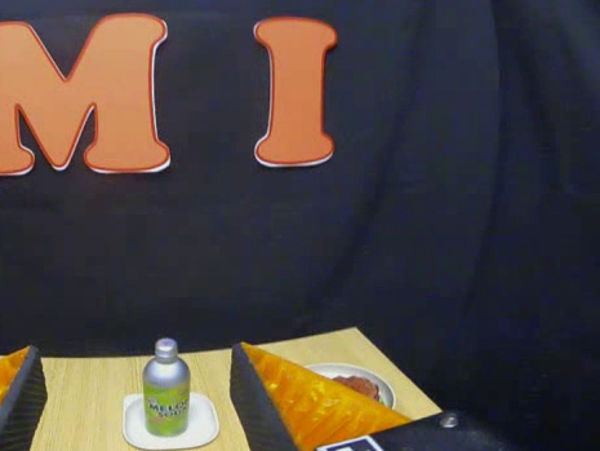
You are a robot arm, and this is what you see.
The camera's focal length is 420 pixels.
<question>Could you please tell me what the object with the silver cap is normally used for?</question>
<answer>Holding a drink</answer>
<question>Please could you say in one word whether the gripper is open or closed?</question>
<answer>Open</answer>
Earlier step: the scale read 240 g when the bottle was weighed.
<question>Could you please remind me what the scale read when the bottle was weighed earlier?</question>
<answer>240 g</answer>
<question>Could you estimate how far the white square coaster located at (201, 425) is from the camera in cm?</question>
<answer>52.9 centimeters</answer>
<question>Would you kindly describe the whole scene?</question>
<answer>A light wooden table stands in front of a dark cloth backdrop with large orange letters on it. On the table, a green and silver bottle sits on a small white square dish, and a round plate with something brown on it is partly hidden behind one of the gripper's orange and black fingers. The other finger is just visible at the left edge.</answer>
